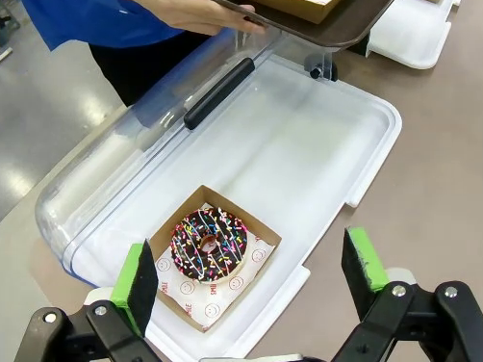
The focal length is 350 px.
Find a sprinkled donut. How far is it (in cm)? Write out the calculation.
Position in the image: (209, 240)
Endpoints: (196, 279), (220, 208)
Apparent span = sqrt((220 - 196)^2 + (279 - 208)^2) = 75 px
Physical span: about 9.0 cm
Depth = focal length * physical span / apparent span = 350 * 9.0 / 75 = 42.0 cm
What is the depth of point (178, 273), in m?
0.404
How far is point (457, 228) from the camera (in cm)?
38.9
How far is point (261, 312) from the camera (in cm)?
35.2
